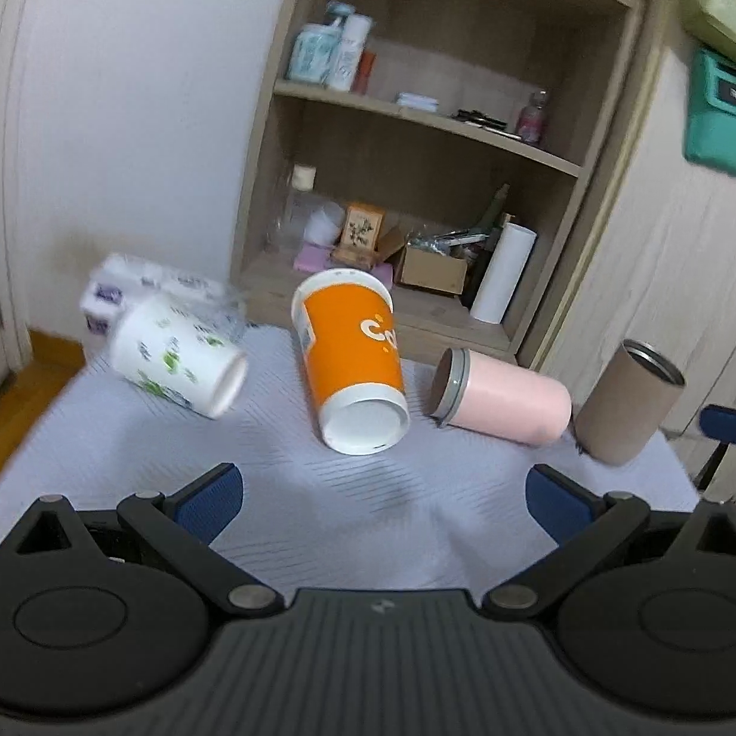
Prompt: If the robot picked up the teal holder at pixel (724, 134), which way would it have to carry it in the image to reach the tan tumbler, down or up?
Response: Down

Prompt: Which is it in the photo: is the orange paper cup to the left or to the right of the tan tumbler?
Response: Left

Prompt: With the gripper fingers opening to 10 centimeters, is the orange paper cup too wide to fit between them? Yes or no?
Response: No

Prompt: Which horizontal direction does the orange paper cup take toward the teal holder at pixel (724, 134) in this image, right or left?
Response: Right

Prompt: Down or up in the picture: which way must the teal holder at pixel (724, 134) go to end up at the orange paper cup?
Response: Down

